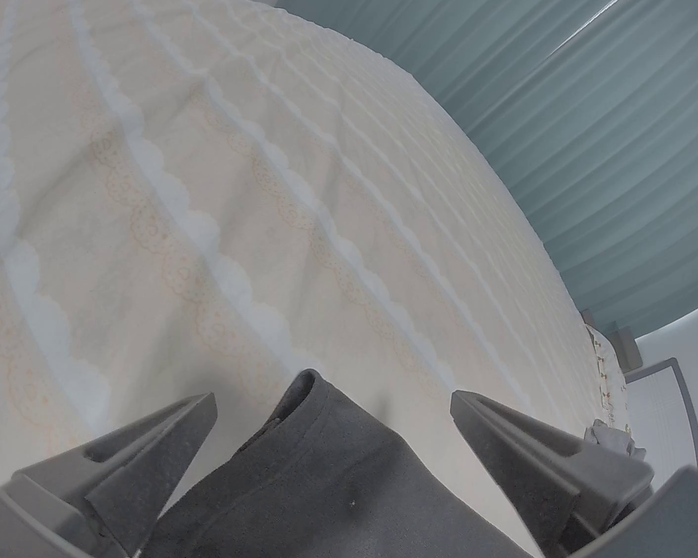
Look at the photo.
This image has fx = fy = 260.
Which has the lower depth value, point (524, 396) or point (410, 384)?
point (410, 384)
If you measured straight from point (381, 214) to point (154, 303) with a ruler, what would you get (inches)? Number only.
7.0
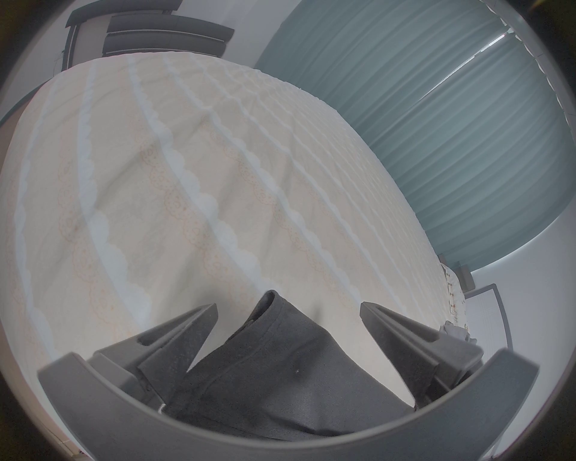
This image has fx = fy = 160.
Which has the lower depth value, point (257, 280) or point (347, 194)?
point (257, 280)
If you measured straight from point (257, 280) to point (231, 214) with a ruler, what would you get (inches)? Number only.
2.3
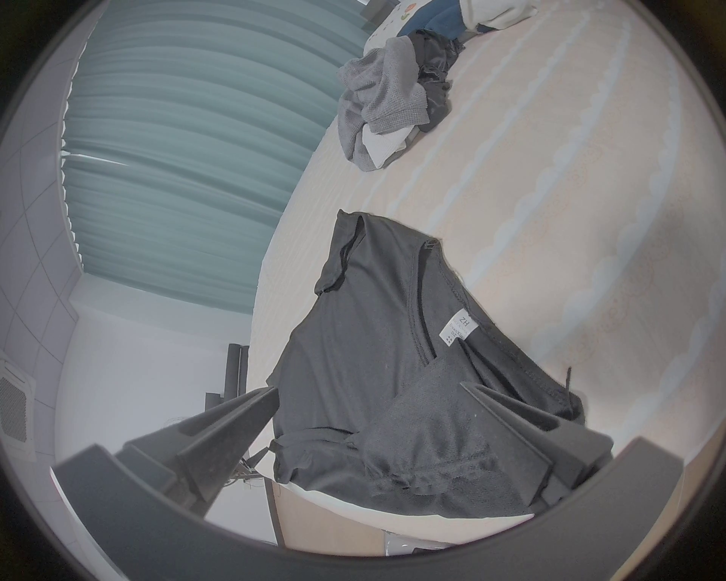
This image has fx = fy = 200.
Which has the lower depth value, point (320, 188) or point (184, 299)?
point (320, 188)
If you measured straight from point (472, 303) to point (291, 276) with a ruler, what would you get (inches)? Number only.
23.0
